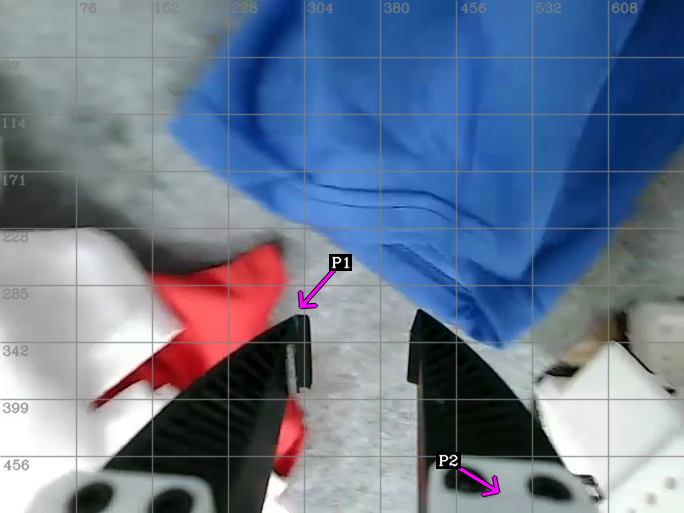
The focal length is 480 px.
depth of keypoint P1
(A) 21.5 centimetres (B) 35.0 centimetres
(A) 21.5 centimetres
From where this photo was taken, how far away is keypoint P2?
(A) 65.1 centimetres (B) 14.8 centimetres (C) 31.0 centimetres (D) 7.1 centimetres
(D) 7.1 centimetres
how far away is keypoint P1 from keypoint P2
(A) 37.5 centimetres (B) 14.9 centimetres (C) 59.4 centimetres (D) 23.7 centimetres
(B) 14.9 centimetres
